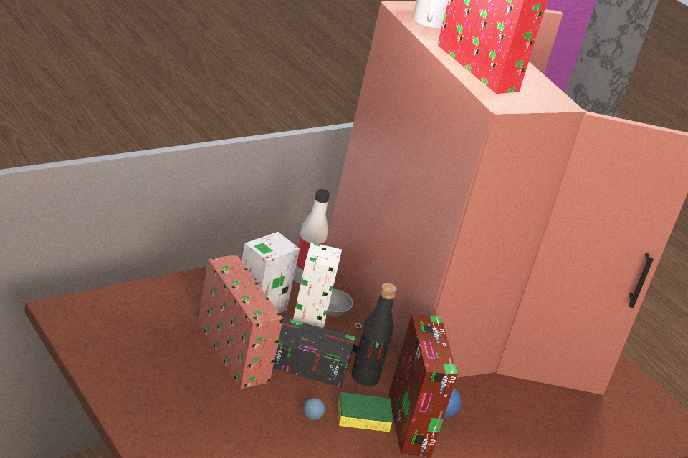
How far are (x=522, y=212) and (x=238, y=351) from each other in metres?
0.620

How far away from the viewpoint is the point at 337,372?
232.3cm

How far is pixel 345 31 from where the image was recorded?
5701 mm

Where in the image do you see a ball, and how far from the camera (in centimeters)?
[314, 408], 221.9 centimeters

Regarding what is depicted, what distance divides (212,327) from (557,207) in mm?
738

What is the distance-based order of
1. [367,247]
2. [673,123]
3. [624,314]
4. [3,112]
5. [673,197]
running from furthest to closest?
[673,123] > [3,112] > [367,247] > [624,314] > [673,197]

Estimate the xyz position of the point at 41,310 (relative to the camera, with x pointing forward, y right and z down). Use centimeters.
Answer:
(236.0, -62.0, 16.8)

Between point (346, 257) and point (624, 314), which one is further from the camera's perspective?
point (346, 257)

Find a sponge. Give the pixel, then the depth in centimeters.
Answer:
(365, 411), 224.6 centimeters

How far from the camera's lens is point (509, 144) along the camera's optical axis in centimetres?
211.8

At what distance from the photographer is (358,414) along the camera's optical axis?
7.335 ft

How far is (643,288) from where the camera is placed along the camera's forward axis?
2.336 meters

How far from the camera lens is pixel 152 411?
7.137 ft

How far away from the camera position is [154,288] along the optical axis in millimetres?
2498

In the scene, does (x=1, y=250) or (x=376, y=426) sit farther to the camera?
(x=1, y=250)

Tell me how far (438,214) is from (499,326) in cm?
30.8

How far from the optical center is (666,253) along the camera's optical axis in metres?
4.470

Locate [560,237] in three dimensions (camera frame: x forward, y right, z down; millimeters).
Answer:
(2286, 431, 16)

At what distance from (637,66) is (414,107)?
4.065 meters
